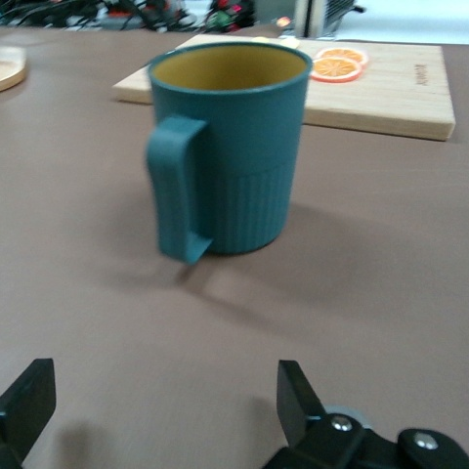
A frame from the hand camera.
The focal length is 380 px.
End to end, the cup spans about 0.119 meters.
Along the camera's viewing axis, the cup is 0.175 meters out.
